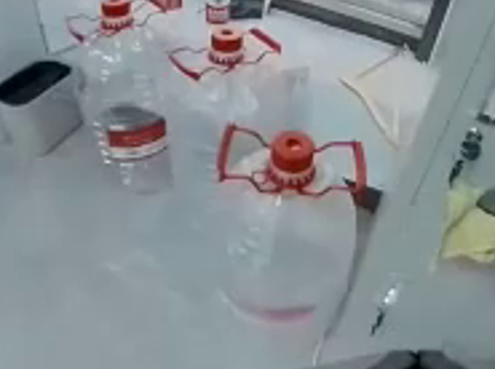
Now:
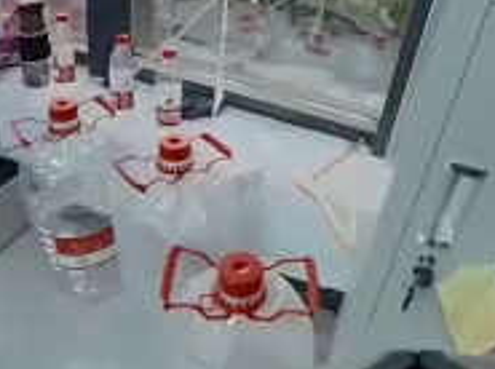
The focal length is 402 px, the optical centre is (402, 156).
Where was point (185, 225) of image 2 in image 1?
[237, 112]
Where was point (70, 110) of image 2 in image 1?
[123, 6]
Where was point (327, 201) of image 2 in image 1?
[372, 100]
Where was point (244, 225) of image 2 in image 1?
[293, 116]
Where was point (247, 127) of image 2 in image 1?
[294, 28]
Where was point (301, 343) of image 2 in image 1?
[344, 226]
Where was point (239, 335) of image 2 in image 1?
[289, 210]
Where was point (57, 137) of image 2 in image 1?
[110, 33]
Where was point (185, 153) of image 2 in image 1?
[237, 46]
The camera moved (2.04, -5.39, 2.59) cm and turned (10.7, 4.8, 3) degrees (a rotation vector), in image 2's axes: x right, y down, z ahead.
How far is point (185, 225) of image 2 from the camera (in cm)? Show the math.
Match in image 1: (237, 112)
Lens distortion: too large to triangulate
Depth ≈ 67.6 cm
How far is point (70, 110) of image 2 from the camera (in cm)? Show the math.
Match in image 1: (123, 6)
Lens distortion: too large to triangulate
Depth ≈ 71.6 cm
